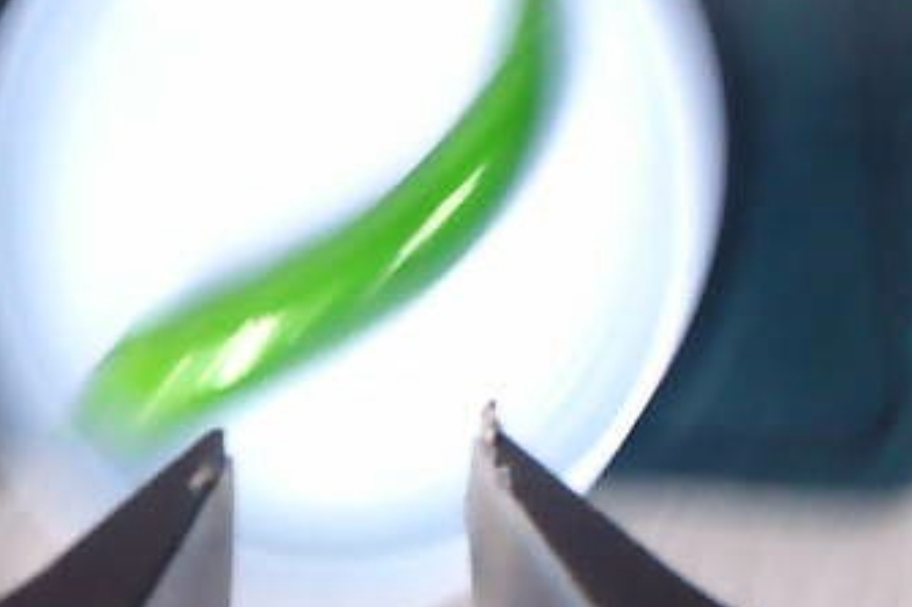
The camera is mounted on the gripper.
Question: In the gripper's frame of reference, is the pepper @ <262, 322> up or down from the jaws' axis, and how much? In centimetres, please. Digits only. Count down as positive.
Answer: 5.2

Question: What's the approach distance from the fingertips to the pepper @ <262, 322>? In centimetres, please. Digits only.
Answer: 14.2

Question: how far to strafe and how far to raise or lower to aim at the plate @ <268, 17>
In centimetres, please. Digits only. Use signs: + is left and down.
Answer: (2.2, -0.7)

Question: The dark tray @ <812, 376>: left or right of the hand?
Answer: right

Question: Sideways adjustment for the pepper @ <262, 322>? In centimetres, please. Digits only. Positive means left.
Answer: 2.1

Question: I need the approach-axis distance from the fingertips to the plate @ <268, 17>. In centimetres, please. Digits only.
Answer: 20.5

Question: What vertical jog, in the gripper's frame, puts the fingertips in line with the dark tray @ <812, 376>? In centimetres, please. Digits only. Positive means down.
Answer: 5.1

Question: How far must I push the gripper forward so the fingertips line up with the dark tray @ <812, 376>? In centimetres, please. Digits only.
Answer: 11.4

